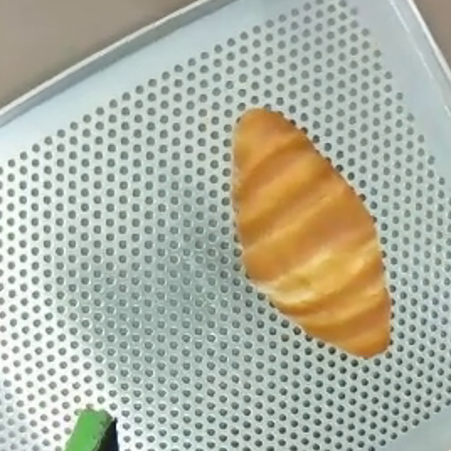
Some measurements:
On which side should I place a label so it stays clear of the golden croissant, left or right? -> Left.
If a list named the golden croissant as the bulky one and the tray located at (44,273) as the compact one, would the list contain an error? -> Yes.
